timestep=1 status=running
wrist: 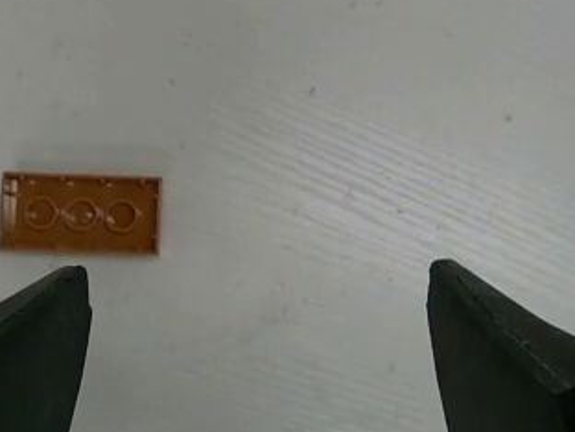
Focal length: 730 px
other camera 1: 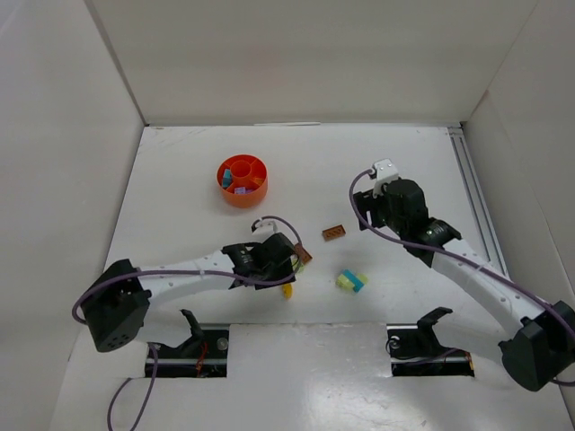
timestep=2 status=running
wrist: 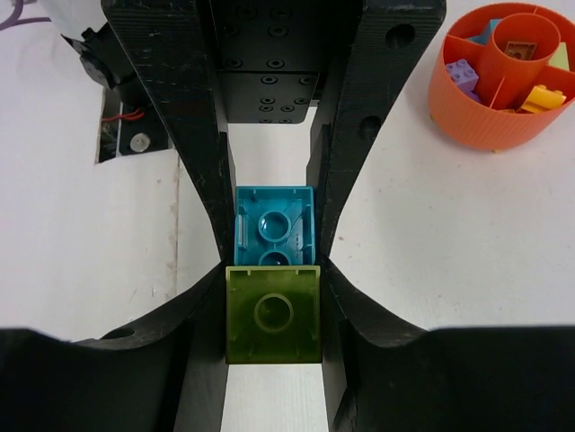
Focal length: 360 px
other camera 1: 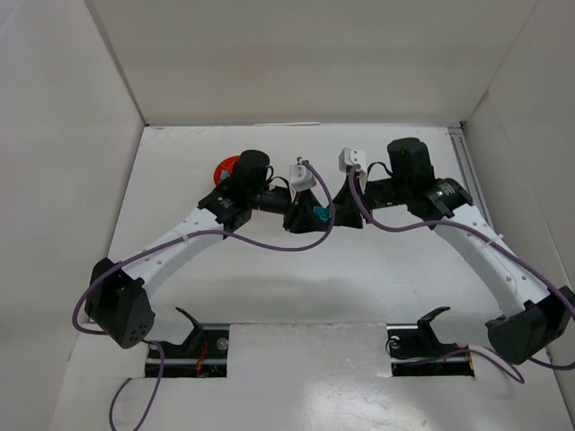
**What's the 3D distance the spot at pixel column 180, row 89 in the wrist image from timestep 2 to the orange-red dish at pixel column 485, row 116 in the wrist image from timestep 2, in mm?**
Roughly 362 mm in a straight line.

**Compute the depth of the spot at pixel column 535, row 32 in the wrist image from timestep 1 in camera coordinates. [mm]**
Roughly 324 mm from the viewpoint.

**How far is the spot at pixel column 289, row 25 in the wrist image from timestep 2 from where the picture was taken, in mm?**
Its depth is about 108 mm.

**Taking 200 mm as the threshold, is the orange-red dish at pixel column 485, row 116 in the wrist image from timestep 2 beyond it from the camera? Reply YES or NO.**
YES

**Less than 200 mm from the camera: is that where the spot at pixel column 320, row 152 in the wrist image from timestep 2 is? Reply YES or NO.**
YES

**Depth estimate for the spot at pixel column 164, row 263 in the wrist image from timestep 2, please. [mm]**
It's roughly 447 mm from the lens.

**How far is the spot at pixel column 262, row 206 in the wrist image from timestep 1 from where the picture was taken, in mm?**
I'd say 307 mm.

